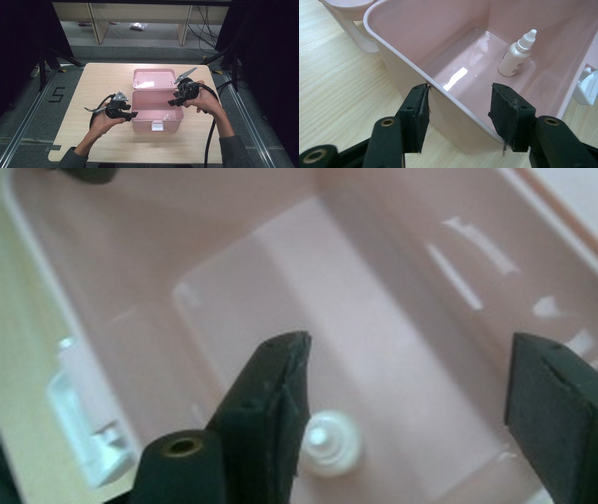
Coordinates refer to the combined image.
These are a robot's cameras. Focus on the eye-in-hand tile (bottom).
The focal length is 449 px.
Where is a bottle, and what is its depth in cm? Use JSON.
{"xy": [332, 444], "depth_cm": 20.5}
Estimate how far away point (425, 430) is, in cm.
25.8
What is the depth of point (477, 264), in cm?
22.7
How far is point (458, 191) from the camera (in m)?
0.201
